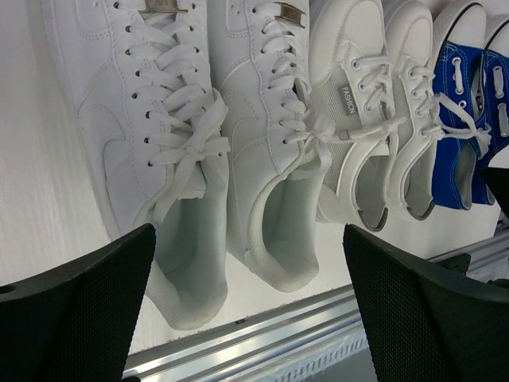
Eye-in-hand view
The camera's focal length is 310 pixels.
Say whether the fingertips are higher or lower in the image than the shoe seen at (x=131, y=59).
In the image, the fingertips appear lower than the shoe seen at (x=131, y=59).
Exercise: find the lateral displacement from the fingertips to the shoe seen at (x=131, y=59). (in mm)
Roughly 66 mm left for the shoe seen at (x=131, y=59).
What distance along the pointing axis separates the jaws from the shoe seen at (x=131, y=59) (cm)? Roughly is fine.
It's 9 cm.
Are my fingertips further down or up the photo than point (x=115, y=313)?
The fingertips are further up in the photo.
